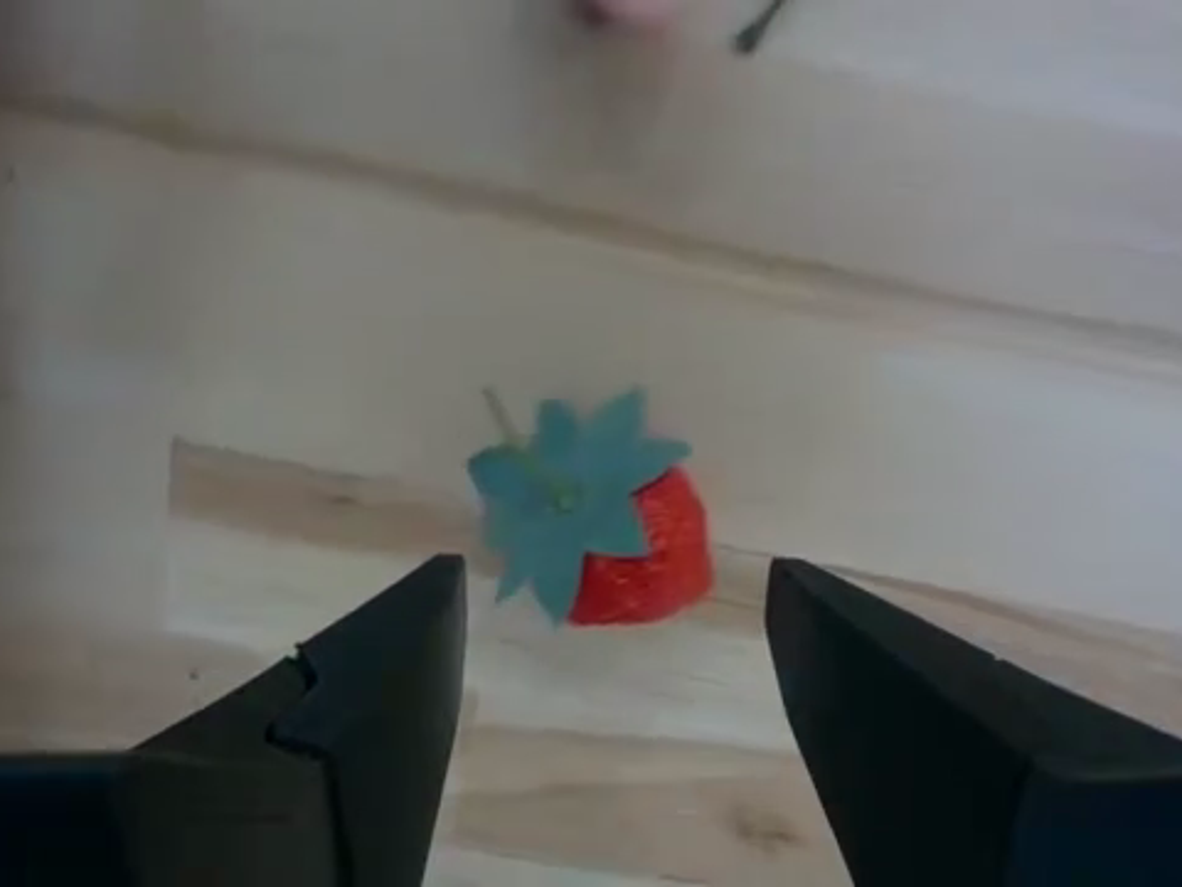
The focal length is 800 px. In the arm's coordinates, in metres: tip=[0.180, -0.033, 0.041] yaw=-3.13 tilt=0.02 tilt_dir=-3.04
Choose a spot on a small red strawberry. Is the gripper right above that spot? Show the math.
Small red strawberry: pixel (611, 533)
Where the gripper would land: (594, 467)
Gap right in the image ~ 0.003 m
Gap up in the image ~ -0.011 m
Image right, in the arm's axes = (cos(yaw), sin(yaw)) = (cos(-3.13), sin(-3.13)) = (-1.000, -0.012)
Image up, in the arm's axes = (-sin(yaw), cos(yaw)) = (0.012, -1.000)
Move = gap right * image right + gap up * image up = 0.003 * (-1.000, -0.012) + (-0.011) * (0.012, -1.000) = (-0.003, 0.011) m
New position = tip + move = (0.180, -0.033) + (-0.003, 0.011) = (0.177, -0.022) m
Length of the move = sqrt((-0.003)**2 + 0.011**2) = 0.011 m
Lined up (within 0.02 m)? 0.011 < 0.02, so yes
